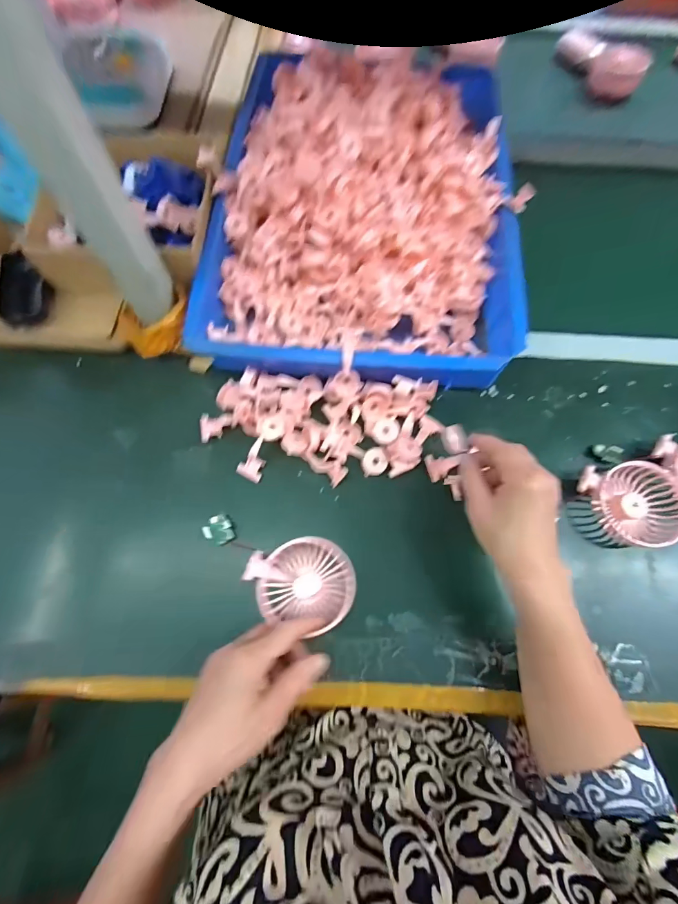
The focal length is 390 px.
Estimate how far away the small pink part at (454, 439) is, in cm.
40.3
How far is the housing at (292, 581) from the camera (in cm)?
39.3
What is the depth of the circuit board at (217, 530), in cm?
41.8
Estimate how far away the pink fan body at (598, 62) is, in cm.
70.1
